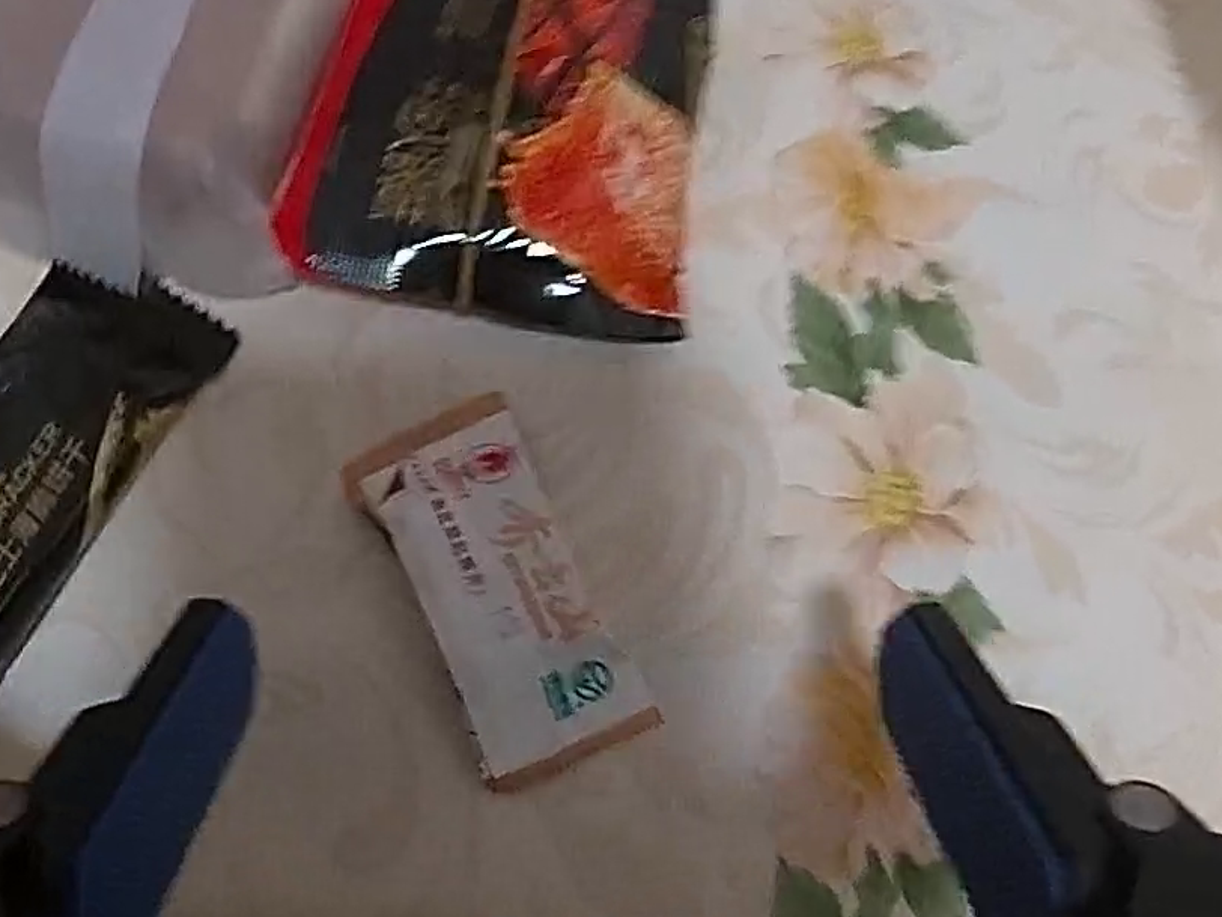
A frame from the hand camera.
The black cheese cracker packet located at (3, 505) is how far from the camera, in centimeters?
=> 12.3 cm
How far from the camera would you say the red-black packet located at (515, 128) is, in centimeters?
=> 14.9 cm
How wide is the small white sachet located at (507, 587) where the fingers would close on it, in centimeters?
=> 2.3 cm
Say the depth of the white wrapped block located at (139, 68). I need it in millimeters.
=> 127 mm
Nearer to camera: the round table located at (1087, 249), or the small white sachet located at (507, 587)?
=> the small white sachet
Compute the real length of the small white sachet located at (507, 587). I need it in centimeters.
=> 5.5 cm
